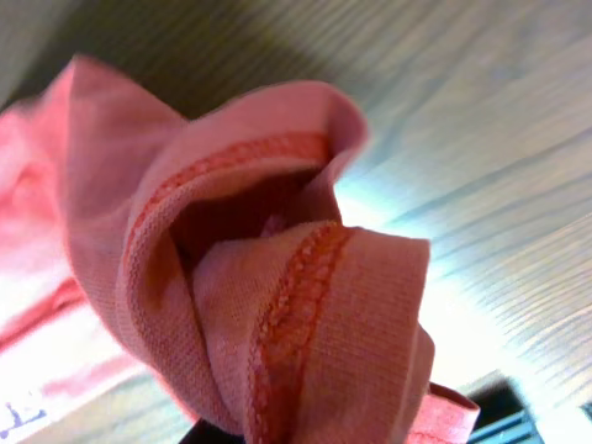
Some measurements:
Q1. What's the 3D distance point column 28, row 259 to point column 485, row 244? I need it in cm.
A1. 25.6 centimeters

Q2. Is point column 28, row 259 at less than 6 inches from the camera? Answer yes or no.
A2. no

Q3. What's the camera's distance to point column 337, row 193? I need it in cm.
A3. 21.4 centimeters

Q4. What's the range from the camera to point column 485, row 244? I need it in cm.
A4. 23.7 centimeters

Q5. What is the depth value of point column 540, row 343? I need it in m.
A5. 0.277 meters

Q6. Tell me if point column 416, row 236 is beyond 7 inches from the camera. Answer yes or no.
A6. yes

